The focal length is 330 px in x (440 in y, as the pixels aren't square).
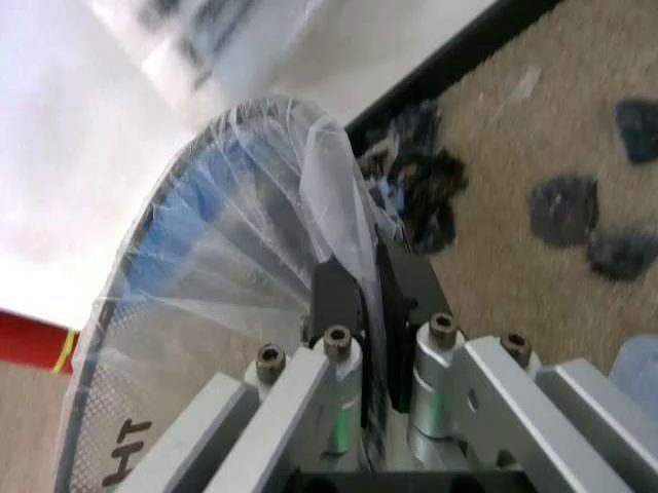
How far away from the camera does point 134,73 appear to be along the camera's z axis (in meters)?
0.386

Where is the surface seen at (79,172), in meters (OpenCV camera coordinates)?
(-0.354, -0.082, 0.472)

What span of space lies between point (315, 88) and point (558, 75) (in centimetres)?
28.6

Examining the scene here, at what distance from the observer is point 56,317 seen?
728 millimetres

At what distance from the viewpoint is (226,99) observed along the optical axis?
320 mm

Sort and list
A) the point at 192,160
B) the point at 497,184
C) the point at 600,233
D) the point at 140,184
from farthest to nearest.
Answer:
the point at 140,184 → the point at 497,184 → the point at 600,233 → the point at 192,160

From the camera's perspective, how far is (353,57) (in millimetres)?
417

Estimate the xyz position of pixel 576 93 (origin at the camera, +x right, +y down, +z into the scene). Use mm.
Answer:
(271, -125, 354)

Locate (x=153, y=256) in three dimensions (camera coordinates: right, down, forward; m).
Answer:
(-0.121, 0.004, 0.232)

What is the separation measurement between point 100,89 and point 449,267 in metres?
0.446

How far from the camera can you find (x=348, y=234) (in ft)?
0.382

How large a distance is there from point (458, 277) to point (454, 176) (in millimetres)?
97

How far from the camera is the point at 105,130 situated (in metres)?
0.433

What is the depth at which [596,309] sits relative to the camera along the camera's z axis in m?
0.292

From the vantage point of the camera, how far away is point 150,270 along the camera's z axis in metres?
0.232

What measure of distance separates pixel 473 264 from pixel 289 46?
26.0 cm

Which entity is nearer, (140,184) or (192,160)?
(192,160)

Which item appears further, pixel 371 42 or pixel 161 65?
pixel 371 42

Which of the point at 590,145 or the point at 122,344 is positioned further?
the point at 590,145

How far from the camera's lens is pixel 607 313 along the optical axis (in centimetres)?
28.7

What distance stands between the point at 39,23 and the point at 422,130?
446mm

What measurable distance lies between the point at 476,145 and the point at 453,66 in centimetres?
8.8

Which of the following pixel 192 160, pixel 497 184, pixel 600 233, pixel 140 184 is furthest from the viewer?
pixel 140 184
